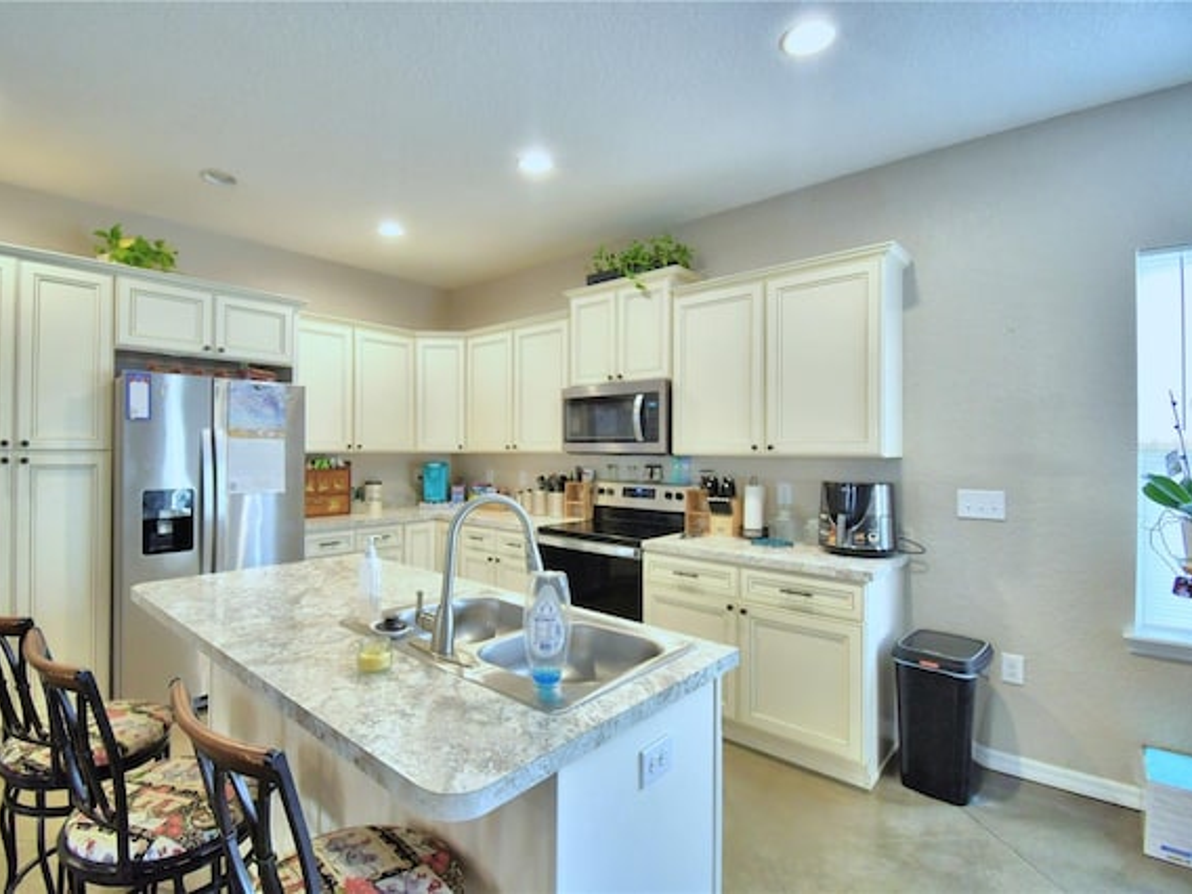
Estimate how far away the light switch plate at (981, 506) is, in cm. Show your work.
Edge pixels: (955, 503), (1006, 506)
Actual span ~ 22.0 cm
Apparent span = sqrt((1006 - 955)**2 + (506 - 503)**2) = 51 px
Focal length ~ 610 px
Depth = focal length * actual span / apparent span = 610 * 22.0 / 51 = 263.1 cm
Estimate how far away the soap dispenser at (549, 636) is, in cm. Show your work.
Edge pixels: (546, 570), (546, 701)
Actual span ~ 26.9 cm
Apparent span = 701 - 570 = 131 px
Depth = focal length * actual span / apparent span = 610 * 26.9 / 131 = 125.3 cm
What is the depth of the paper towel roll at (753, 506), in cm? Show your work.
Edge pixels: (753, 481), (753, 538)
Actual span ~ 29.3 cm
Apparent span = 538 - 481 = 57 px
Depth = focal length * actual span / apparent span = 610 * 29.3 / 57 = 313.6 cm
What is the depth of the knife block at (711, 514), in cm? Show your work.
Edge pixels: (684, 512), (741, 512)
Actual span ~ 31.6 cm
Apparent span = 741 - 684 = 57 px
Depth = focal length * actual span / apparent span = 610 * 31.6 / 57 = 338.2 cm
